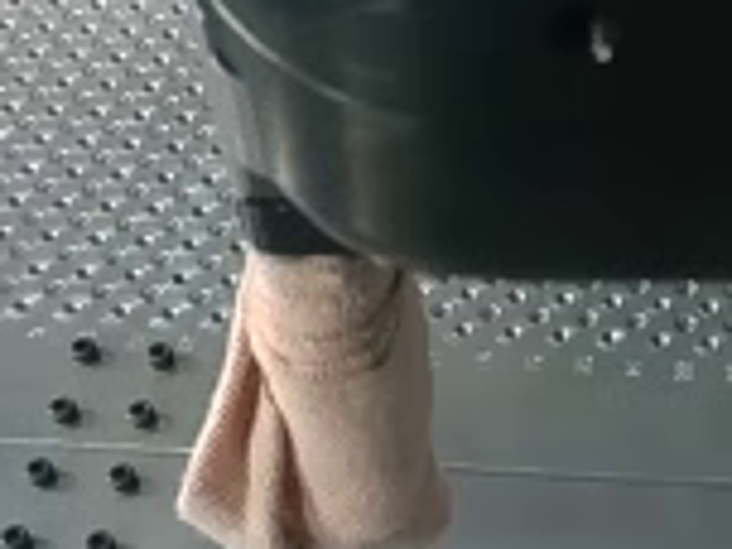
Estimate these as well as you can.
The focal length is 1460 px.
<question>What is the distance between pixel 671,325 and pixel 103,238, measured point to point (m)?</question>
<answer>~0.246m</answer>
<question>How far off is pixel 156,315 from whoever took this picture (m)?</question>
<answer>~0.615m</answer>
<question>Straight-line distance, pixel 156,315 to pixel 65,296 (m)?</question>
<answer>~0.041m</answer>
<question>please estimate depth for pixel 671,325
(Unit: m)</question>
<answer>~0.589m</answer>
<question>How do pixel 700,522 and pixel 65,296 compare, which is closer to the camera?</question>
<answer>Pixel 700,522</answer>
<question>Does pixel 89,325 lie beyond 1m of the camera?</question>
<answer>No</answer>
